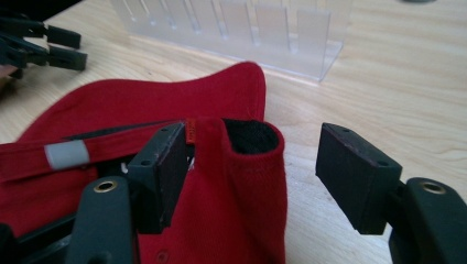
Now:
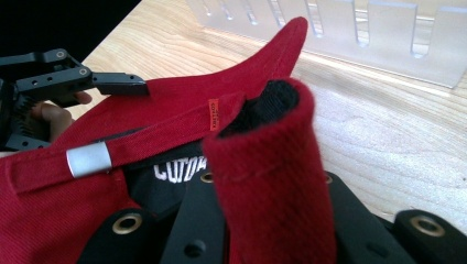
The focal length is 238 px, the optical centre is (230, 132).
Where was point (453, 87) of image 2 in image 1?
[320, 80]
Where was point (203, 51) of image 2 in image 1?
[125, 52]
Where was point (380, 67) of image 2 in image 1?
[272, 66]
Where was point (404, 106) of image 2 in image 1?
[288, 92]
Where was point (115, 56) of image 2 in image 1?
hidden
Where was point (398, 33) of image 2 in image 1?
[277, 31]
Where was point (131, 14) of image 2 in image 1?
[54, 19]
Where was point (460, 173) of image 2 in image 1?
hidden
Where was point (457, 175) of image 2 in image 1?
hidden
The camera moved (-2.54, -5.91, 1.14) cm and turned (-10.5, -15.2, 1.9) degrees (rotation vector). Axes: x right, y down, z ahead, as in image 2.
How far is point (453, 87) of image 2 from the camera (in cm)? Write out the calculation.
In image 1: (320, 80)
Lens distortion: small
With the camera's turn undone = (320, 80) rotated by (10.5, 15.2, -1.9) degrees = (409, 14)
Disparity in y = 14 - 87 = -73 px
Pixels from centre = 14 - 132 = -118 px
Depth = (focal length * move down - pixels from centre * move ahead) / disparity = (238 * (-5.91) - (-118) * 1.14) / (-73) = (-1406.58 - (-134.52)) / (-73) = -1272.06 / (-73) = 17.4 cm
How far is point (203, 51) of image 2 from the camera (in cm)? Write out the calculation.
In image 1: (125, 52)
Lens distortion: small
With the camera's turn undone = (125, 52) rotated by (10.5, 15.2, -1.9) degrees = (186, 11)
Disparity in y = 11 - 51 = -40 px
Pixels from centre = 11 - 132 = -121 px
Depth = (focal length * move down - pixels from centre * move ahead) / disparity = (238 * (-5.91) - (-121) * 1.14) / (-40) = (-1406.58 - (-137.94)) / (-40) = -1268.64 / (-40) = 31.7 cm
